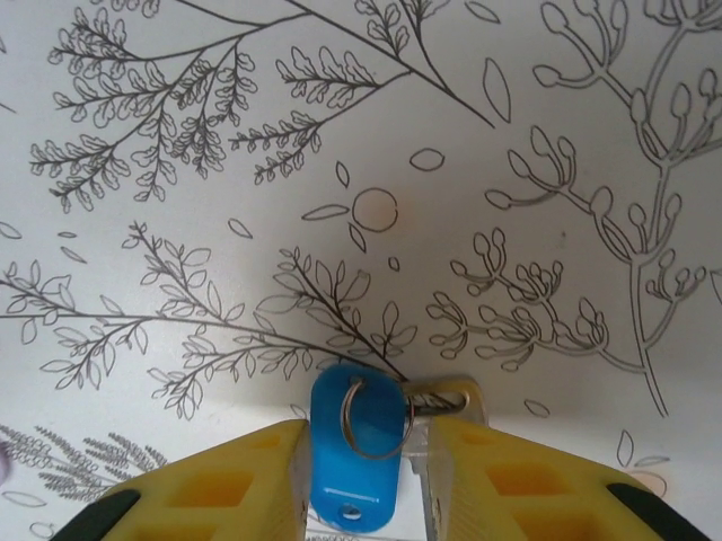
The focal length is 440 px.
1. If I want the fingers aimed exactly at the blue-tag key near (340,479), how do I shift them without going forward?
0.7 centimeters left, then 1.4 centimeters down.
